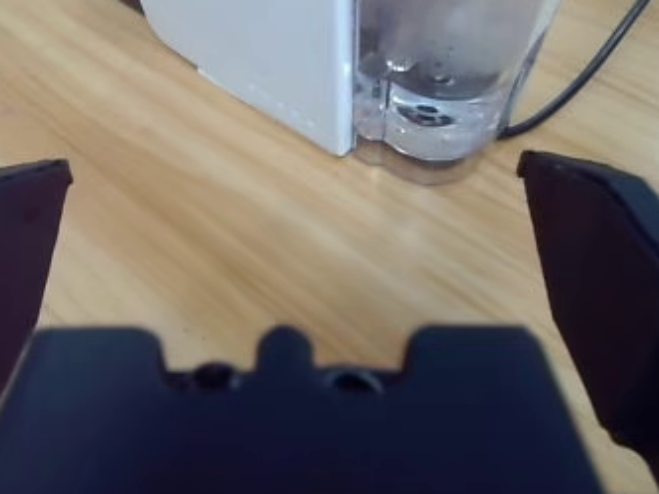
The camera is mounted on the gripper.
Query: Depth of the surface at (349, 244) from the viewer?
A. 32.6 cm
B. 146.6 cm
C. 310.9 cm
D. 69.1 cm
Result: A
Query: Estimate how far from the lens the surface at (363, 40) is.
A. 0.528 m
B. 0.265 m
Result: B
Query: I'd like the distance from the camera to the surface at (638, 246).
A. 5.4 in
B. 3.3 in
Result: B
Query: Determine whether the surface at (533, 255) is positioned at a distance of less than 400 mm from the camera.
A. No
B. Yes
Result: B
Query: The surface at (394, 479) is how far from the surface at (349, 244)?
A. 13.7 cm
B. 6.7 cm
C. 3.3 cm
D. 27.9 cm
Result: D
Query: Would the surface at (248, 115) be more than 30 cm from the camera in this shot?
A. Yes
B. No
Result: A
